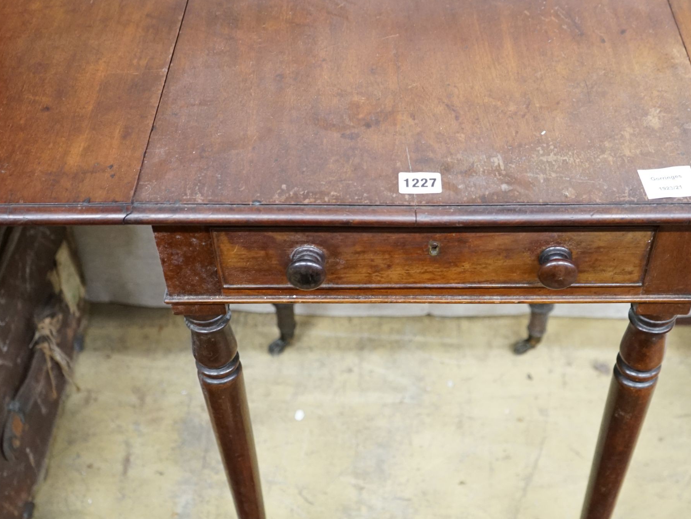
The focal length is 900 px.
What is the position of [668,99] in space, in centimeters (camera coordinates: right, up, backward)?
(36, 18, -99)

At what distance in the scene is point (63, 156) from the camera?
0.97 m

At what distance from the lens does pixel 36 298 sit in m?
1.67

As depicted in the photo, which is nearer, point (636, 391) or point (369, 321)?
point (636, 391)

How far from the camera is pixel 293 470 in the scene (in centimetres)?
167

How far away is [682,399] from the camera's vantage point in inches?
67.6

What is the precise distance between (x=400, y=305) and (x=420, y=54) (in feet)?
3.07

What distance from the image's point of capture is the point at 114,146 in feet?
3.21

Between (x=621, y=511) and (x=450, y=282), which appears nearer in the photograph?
(x=450, y=282)

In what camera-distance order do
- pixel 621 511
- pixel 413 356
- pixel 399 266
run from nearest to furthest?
pixel 399 266 < pixel 621 511 < pixel 413 356

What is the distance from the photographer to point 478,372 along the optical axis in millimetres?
1795

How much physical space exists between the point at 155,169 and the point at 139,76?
0.17m

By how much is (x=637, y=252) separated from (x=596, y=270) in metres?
0.05

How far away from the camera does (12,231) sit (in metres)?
1.55

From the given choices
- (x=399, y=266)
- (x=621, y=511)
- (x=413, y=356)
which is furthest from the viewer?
(x=413, y=356)

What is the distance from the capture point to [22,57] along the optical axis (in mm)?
1103

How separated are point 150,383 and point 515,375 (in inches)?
28.4

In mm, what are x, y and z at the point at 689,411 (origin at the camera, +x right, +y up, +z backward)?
(664, -293, -1696)

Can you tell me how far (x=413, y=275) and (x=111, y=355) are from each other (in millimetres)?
1058

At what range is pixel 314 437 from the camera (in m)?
1.71

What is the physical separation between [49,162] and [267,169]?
223mm

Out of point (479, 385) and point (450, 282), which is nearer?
point (450, 282)

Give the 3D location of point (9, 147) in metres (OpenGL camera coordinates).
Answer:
(-0.35, 0.12, -0.98)
